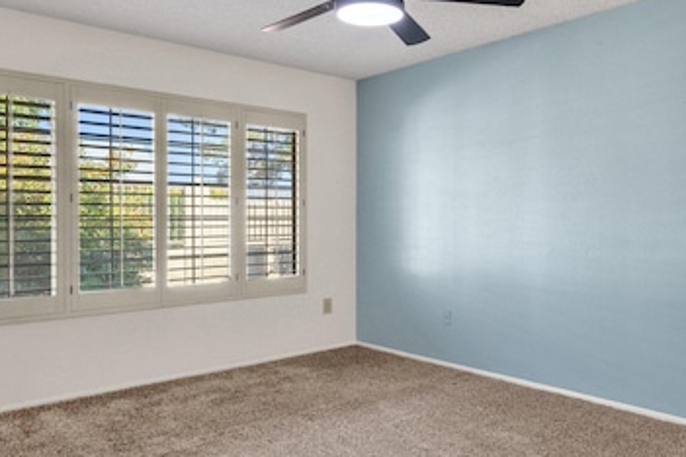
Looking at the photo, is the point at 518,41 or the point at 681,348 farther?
the point at 518,41

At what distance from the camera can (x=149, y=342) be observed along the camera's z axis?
4.28 meters

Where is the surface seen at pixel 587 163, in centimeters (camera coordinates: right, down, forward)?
(154, -41, 353)

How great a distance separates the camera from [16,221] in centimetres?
371

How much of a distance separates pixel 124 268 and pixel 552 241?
284 cm

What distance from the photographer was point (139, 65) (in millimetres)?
4206

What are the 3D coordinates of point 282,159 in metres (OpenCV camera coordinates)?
(-0.47, -0.57, 4.90)

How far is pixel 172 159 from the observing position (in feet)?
14.1

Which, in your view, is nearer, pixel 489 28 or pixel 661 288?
pixel 661 288

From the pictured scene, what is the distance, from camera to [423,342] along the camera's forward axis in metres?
4.73

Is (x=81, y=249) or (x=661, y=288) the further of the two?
(x=81, y=249)

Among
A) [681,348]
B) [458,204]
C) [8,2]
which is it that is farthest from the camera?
[458,204]

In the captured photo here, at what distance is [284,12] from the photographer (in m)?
3.56

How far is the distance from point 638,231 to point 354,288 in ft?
8.84

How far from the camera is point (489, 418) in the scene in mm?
3296

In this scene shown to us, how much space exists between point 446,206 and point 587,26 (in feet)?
5.39

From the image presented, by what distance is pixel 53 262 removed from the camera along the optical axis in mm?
3844

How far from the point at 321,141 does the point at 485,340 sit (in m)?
2.20

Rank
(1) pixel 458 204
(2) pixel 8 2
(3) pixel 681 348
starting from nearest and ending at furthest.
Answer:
(3) pixel 681 348, (2) pixel 8 2, (1) pixel 458 204

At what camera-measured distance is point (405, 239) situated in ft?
16.0

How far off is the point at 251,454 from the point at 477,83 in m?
2.90

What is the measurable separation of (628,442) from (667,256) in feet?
3.46

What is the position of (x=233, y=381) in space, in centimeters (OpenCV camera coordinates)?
(-74, 107, 424)
